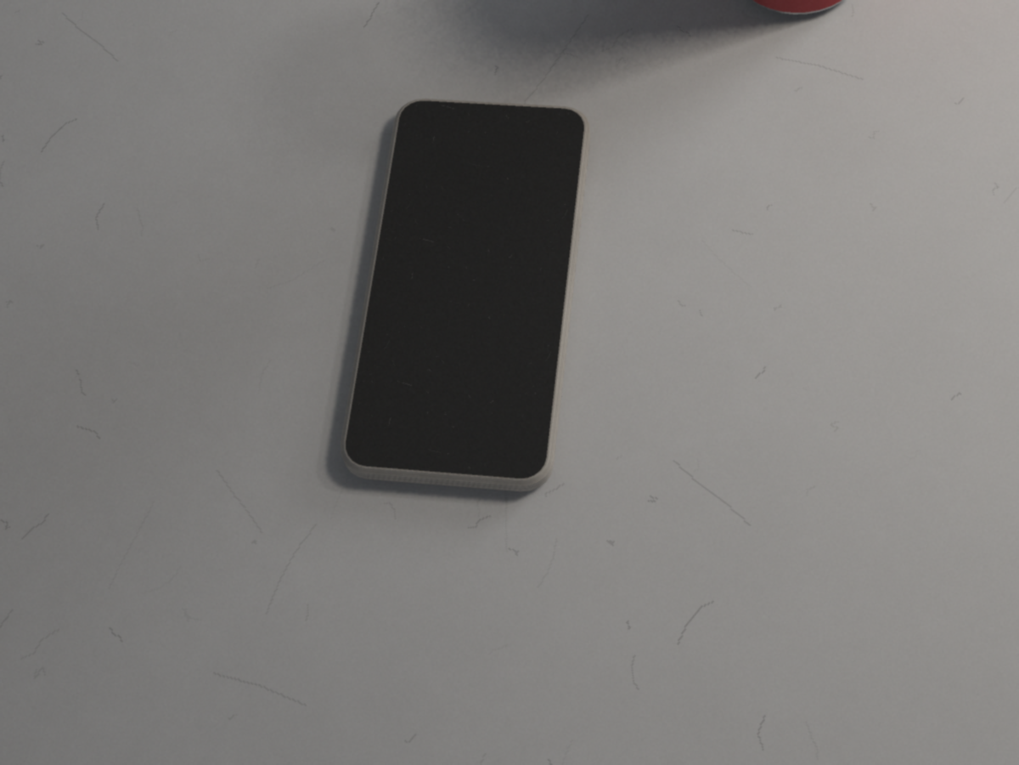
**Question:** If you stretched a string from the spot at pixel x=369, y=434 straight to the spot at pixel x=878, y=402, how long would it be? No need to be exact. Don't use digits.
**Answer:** seven inches

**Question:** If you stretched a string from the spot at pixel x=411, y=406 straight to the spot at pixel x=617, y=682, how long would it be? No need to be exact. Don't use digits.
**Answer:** five inches

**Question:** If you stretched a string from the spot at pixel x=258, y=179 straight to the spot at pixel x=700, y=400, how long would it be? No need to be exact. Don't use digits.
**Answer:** seven inches

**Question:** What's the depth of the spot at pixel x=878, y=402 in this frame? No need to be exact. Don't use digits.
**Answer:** twenty-three inches

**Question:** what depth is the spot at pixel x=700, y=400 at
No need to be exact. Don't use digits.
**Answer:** twenty-four inches

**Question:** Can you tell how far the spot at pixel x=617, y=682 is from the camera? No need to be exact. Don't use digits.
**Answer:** twenty-two inches

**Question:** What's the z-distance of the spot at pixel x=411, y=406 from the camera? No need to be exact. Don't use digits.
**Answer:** twenty-three inches

